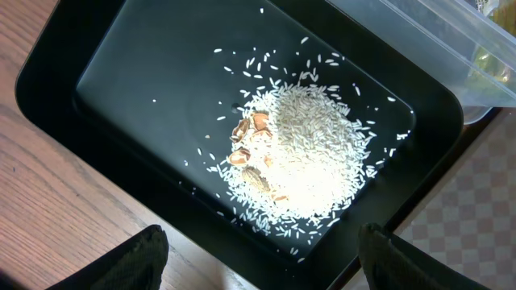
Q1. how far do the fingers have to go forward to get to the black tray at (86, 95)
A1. about 15.0cm

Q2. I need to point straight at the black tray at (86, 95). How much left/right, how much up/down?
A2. left by 15.0cm / up by 1.2cm

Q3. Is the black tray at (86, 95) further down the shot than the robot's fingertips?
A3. no

